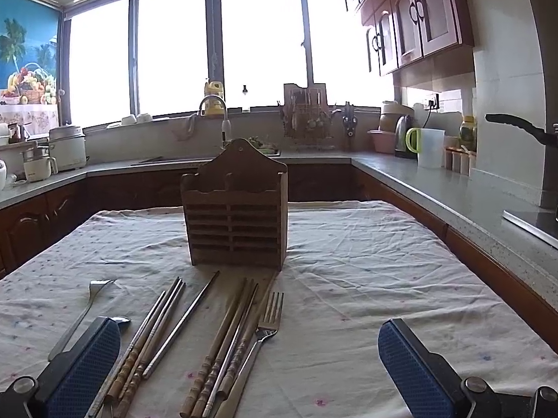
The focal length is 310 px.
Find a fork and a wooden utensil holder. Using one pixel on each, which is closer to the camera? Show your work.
Fork: at (270, 321), depth ~ 32.6 cm
Wooden utensil holder: at (234, 199), depth ~ 42.7 cm
Comparison: 32.6 < 42.7
Closer: fork
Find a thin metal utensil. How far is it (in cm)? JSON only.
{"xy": [187, 314], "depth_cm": 33.9}
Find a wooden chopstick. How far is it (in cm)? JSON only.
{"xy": [195, 391], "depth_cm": 22.6}
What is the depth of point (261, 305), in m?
0.354
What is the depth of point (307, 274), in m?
0.426
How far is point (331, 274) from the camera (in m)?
0.418
